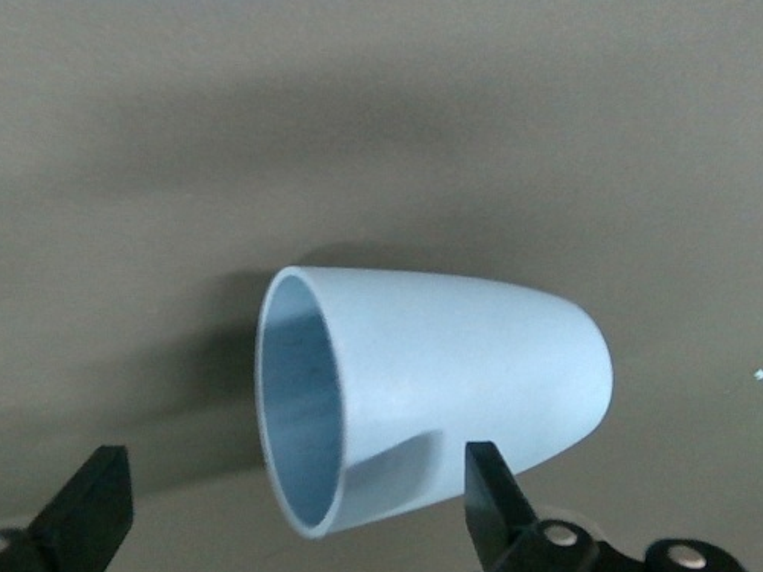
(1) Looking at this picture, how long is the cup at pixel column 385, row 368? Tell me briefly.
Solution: Around 11.4 cm long.
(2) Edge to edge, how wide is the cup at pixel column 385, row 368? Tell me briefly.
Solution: I'd estimate 6.5 cm.
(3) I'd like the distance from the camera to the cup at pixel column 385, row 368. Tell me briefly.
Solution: The cup at pixel column 385, row 368 sits about 14.8 cm away.
